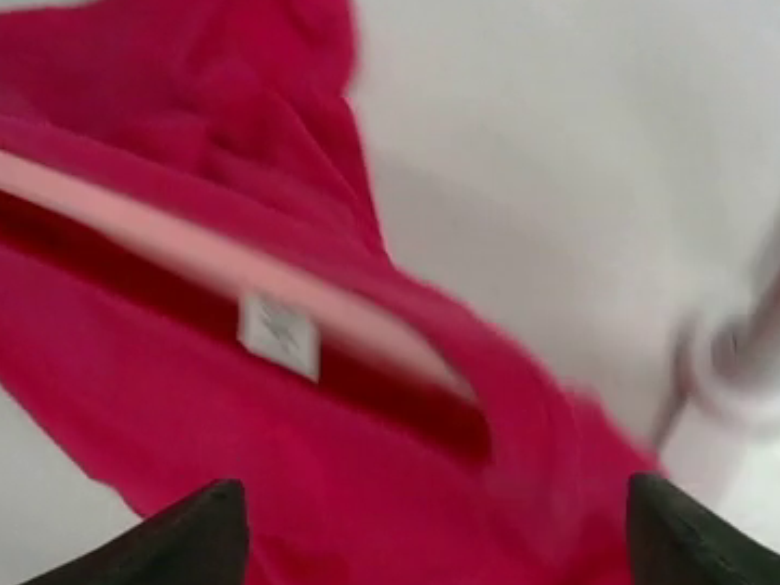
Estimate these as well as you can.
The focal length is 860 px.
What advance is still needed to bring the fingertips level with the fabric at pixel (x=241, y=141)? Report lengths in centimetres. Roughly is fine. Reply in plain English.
Along the gripper's pointing direction, the fabric at pixel (x=241, y=141) lies ahead of the fingertips by 24 centimetres.
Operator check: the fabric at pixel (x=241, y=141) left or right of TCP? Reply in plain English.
The fabric at pixel (x=241, y=141) lies to the gripper's left.
